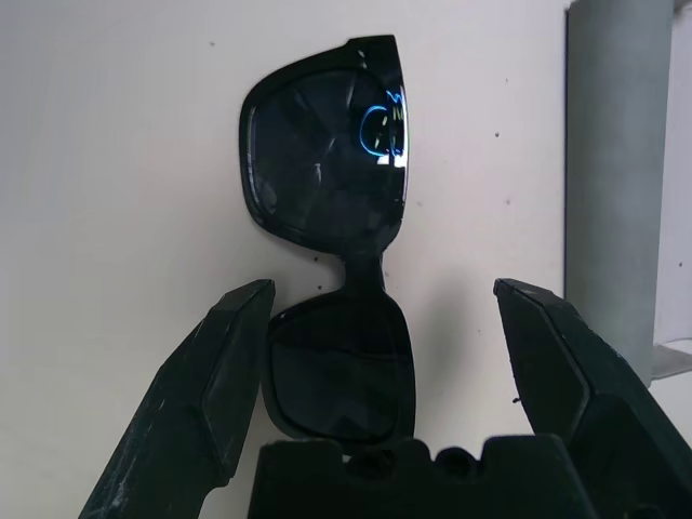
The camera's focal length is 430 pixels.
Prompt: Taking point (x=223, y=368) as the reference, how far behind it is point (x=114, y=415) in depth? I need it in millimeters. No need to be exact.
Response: 67 mm.

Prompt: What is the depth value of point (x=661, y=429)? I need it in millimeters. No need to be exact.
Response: 70 mm.

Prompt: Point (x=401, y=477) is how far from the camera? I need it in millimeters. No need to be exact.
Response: 60 mm.

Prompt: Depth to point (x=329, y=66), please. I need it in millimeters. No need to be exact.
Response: 134 mm.

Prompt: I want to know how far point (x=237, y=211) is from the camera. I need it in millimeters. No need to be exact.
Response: 150 mm.

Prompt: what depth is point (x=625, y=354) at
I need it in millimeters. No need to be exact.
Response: 178 mm.

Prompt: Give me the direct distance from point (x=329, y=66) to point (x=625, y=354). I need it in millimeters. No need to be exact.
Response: 165 mm.

